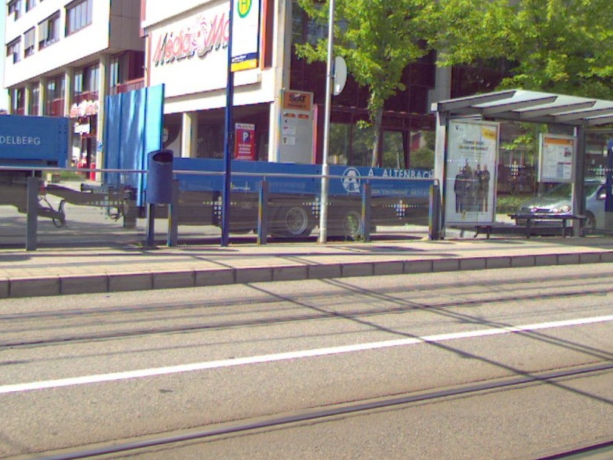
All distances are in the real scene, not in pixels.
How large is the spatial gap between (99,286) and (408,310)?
3080mm

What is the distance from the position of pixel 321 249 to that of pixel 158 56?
2609 cm

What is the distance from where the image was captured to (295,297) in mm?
7509

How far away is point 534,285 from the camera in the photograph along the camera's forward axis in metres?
8.82

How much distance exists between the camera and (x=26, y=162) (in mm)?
10351

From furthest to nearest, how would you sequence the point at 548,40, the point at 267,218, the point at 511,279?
1. the point at 548,40
2. the point at 267,218
3. the point at 511,279

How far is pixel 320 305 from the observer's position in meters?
7.14

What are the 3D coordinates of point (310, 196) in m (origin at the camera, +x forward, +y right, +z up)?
(11.85, 0.04, 0.51)

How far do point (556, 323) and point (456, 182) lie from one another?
709 centimetres

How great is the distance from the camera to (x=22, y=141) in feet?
33.8

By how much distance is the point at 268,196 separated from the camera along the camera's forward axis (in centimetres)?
1264

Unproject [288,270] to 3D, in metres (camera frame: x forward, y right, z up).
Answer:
(8.81, -0.23, -0.45)

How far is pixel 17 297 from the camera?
682cm

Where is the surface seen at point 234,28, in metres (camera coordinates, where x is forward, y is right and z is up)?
(10.28, -1.02, 2.74)

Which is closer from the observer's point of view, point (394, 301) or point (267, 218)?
point (394, 301)

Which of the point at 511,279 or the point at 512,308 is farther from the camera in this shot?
the point at 511,279

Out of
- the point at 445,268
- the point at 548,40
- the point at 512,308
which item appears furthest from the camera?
the point at 548,40

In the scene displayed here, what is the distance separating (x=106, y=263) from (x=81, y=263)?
262mm

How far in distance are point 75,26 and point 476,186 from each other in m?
36.6

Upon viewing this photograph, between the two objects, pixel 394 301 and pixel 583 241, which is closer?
pixel 394 301

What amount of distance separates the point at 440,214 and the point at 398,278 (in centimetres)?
476

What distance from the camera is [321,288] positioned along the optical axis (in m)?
7.99

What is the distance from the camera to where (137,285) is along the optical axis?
7.67 meters
